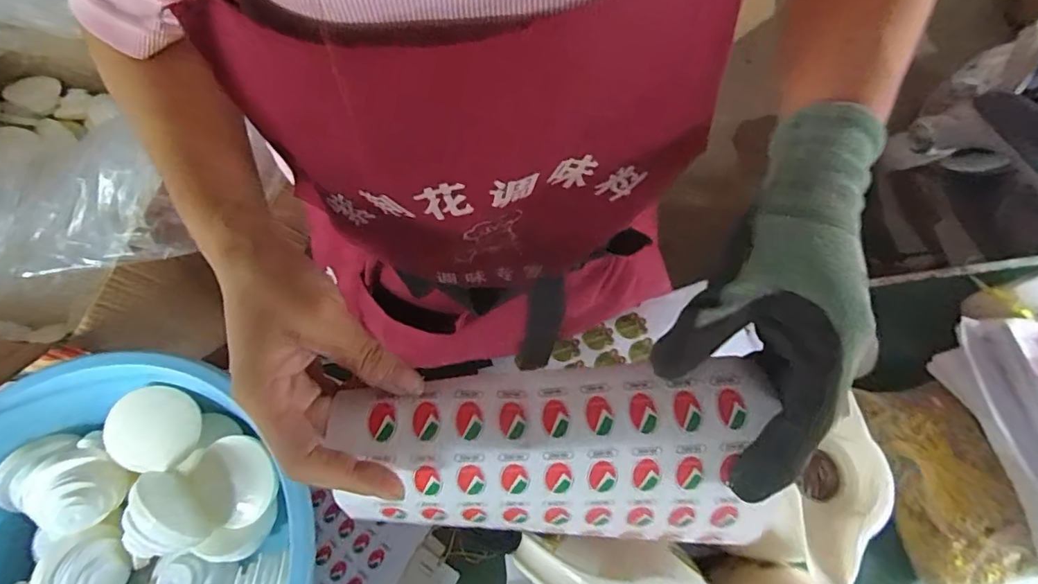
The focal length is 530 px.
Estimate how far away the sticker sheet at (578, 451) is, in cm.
28.5
